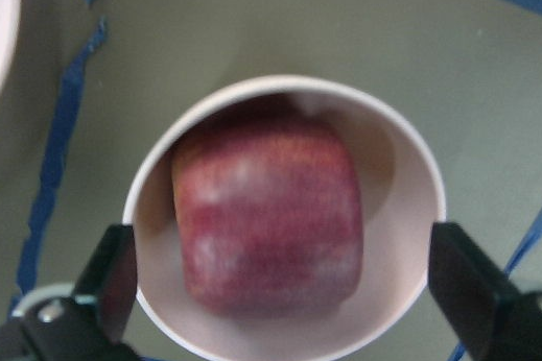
Q1. Is the apple's width bigger than 10cm? Return a boolean.
A1. False

Q2. Between the apple and the bowl near <396, 165>, what's closest to the camera? Answer in a sentence.
A2. Pretty sure it's the apple.

